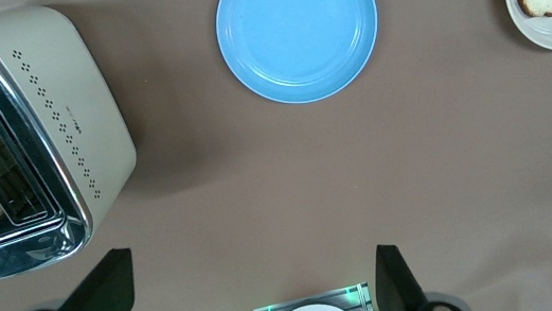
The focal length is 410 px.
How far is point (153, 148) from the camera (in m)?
0.573
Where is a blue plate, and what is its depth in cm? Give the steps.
Position in the image: (297, 6)
Opposite edges: (216, 22), (376, 22)
Apparent span = 376 - 216 = 160 px
Real span ≈ 19.9 cm
Distance from the camera = focal length × real span / apparent span = 410 × 19.9 / 160 = 51.0 cm
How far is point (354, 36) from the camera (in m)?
0.525
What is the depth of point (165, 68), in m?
0.537
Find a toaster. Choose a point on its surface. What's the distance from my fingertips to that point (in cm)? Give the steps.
Where the fingertips would meet: at (257, 254), depth ≈ 16.4 cm
Toaster: at (31, 115), depth ≈ 36.7 cm
Forward = object depth - fingertip depth = 36.7 - 16.4 = 20.3 cm
Right of the fingertips ≈ -21.6 cm
Down from the fingertips ≈ -4.8 cm
Total distance = √(forward² + right² + down²) = √(20.3² + (-21.6)² + (-4.8)²) = 30.0 cm
